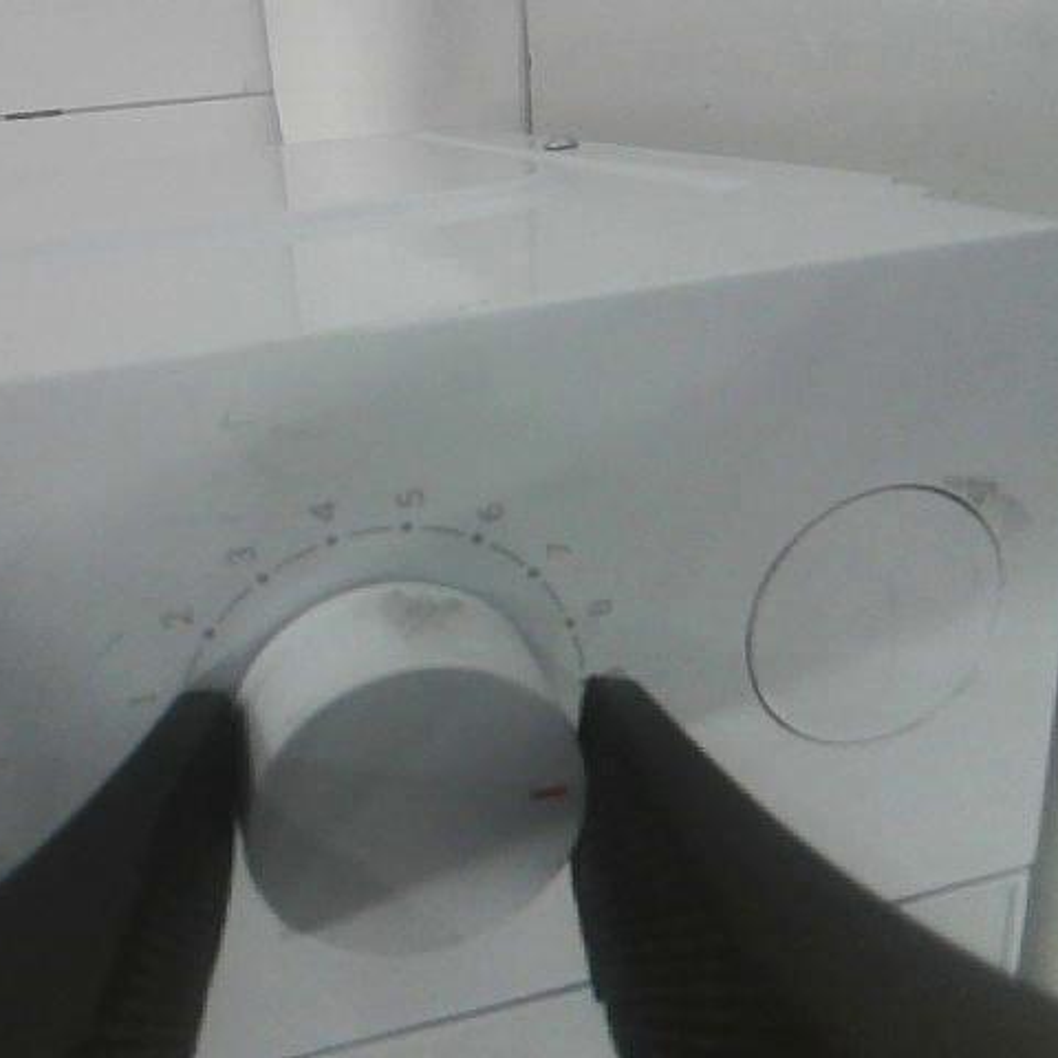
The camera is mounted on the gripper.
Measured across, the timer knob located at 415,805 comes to 3 cm.
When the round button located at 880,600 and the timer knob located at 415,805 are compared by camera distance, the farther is the round button.
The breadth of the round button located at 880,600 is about 3 cm.
